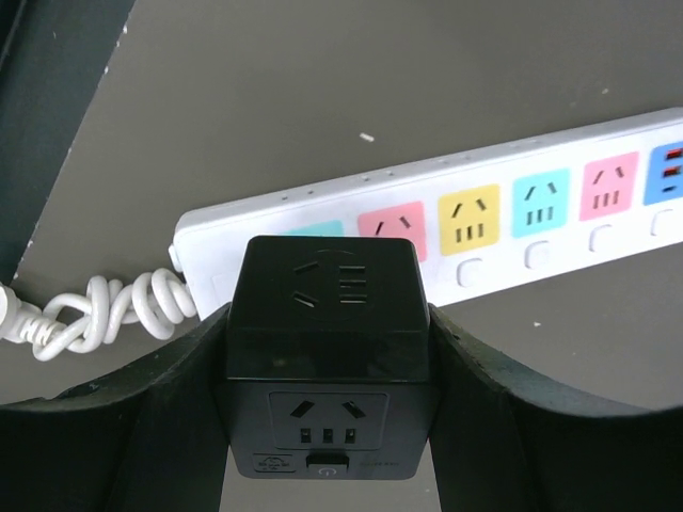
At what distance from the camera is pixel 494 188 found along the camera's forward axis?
0.698 feet

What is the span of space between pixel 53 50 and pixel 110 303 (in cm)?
11.4

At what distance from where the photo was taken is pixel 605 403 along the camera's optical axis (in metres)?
0.07

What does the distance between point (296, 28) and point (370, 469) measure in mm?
185

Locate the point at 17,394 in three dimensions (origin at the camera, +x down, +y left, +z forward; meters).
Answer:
(0.075, 0.181, 0.232)

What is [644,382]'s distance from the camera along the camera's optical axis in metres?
0.35

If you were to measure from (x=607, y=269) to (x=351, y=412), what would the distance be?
26.0cm

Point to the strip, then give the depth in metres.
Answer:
(534,213), 0.224 metres

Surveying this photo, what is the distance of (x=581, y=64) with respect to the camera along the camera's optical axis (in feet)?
0.75

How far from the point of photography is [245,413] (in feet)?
0.38

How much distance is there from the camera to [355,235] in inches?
8.10

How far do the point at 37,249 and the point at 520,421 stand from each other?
22.7cm

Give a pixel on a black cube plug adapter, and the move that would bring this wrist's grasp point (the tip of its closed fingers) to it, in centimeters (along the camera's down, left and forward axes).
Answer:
(328,353), offset (0.5, 0.0, -3.8)

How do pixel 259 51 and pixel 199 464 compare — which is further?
pixel 259 51

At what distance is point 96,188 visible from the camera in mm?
198

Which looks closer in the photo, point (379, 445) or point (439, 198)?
point (379, 445)

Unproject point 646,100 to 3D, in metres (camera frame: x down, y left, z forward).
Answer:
(-0.095, -0.181, 0.246)

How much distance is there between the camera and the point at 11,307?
0.637 feet

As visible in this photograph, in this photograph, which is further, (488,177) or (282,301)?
(488,177)
